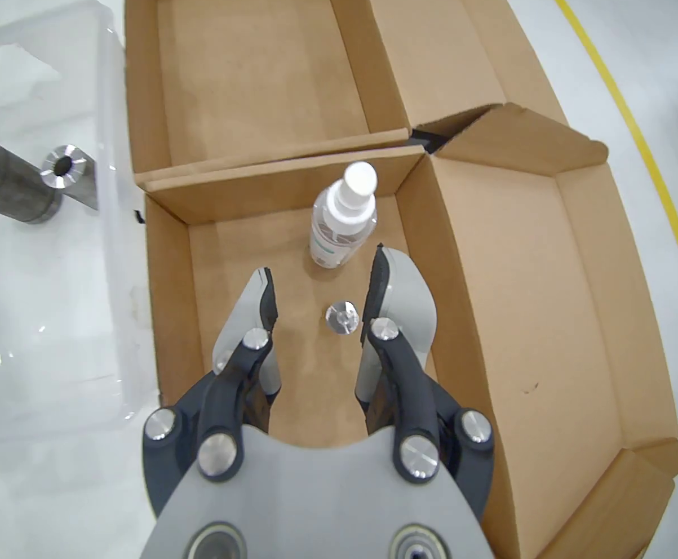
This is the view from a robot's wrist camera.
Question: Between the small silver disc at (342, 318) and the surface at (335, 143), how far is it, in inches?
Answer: 5.5 in

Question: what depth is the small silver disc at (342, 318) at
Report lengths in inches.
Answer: 9.0 in

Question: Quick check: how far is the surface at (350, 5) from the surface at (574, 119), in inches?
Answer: 54.5 in

